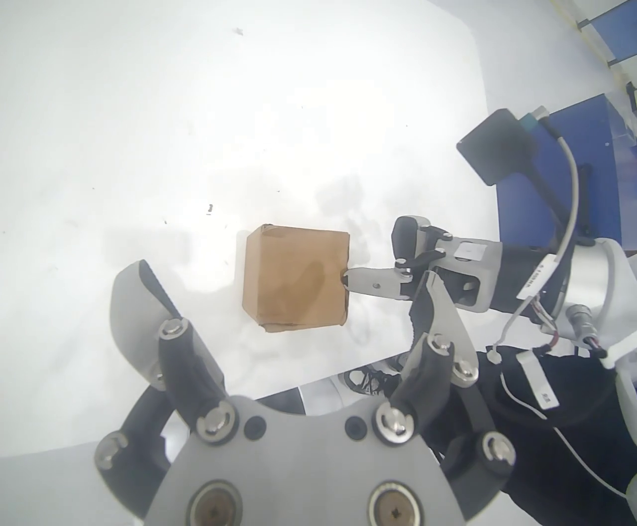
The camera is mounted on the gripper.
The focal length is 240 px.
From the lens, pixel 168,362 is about 6.7 centimeters away.
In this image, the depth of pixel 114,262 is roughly 21.2 centimeters.
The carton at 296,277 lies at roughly 19.3 centimeters from the camera.
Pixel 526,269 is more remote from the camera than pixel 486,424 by 8.9 centimeters.
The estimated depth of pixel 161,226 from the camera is 22.8 centimeters.
